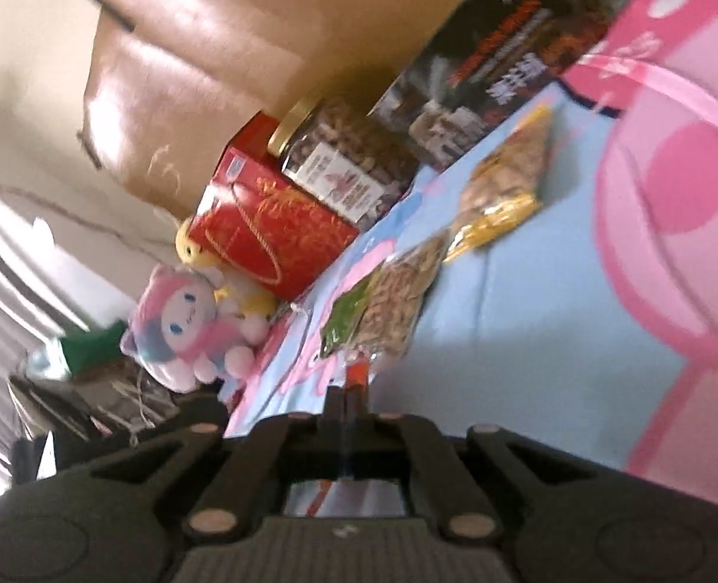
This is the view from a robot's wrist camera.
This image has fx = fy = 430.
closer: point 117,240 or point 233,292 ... Point 233,292.
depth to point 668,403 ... 3.4 inches.
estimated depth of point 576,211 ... 6.3 inches.
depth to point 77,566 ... 1.5 inches.
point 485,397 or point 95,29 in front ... Point 485,397.
